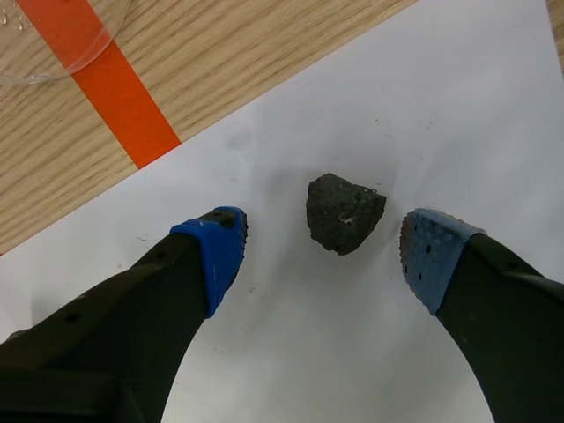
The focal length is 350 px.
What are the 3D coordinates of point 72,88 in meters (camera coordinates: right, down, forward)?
(-0.070, -0.043, 0.113)

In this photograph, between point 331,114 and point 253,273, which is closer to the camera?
point 331,114

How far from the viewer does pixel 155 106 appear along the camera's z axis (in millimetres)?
114

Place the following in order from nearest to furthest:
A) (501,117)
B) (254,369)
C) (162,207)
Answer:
(501,117) → (162,207) → (254,369)

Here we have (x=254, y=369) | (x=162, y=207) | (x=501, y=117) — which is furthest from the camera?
(x=254, y=369)

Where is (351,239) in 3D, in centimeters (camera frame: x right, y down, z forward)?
(2.1, 0.7, 10.9)

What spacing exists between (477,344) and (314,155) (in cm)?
7.3

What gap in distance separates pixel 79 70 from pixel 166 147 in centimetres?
3.6

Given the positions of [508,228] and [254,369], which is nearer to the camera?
[508,228]

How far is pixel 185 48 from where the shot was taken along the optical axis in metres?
0.105

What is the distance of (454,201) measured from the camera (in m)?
0.117

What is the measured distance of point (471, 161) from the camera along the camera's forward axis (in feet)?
0.365

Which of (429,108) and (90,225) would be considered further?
(90,225)

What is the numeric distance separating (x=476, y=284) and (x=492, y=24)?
0.072 meters

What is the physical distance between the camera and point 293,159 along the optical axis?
11.7cm

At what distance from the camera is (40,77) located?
113 mm

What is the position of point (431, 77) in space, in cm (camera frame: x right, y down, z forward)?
(4.3, -4.2, 10.2)

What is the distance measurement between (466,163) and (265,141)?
0.216ft

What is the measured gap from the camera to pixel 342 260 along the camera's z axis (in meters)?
0.132

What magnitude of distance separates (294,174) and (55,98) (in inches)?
3.34

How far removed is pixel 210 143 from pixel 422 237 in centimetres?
7.7

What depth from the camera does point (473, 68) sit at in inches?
3.93

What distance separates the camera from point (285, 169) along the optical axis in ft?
0.389
